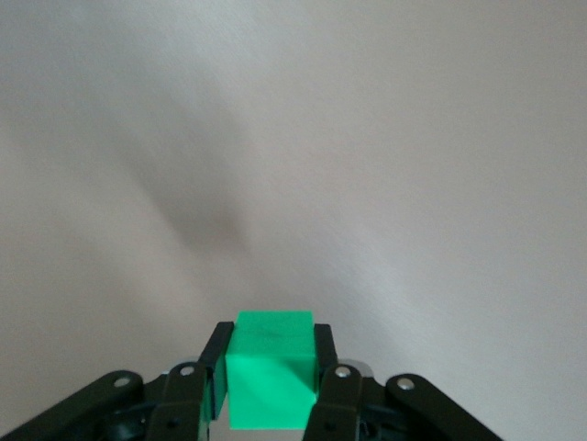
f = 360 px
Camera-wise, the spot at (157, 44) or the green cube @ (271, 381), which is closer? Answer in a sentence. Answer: Of the two, the spot at (157, 44) and the green cube @ (271, 381), the one nearest the camera is the green cube @ (271, 381).
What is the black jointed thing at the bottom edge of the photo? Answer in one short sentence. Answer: It is a robot gripper with two fingers.
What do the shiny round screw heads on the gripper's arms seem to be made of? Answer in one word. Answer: Metal
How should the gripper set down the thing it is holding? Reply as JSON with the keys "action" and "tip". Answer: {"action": "lower it slowly until it rests flat", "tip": "open both fingers evenly so it does not tip over"}
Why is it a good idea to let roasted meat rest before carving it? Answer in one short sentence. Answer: Resting helps the meat keep more of its juices when it is cut.
